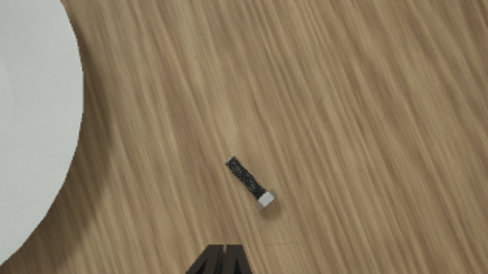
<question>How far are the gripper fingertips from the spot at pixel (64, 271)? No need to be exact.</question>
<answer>11 centimeters</answer>
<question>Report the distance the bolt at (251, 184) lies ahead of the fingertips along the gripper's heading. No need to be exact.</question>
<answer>7 centimeters</answer>
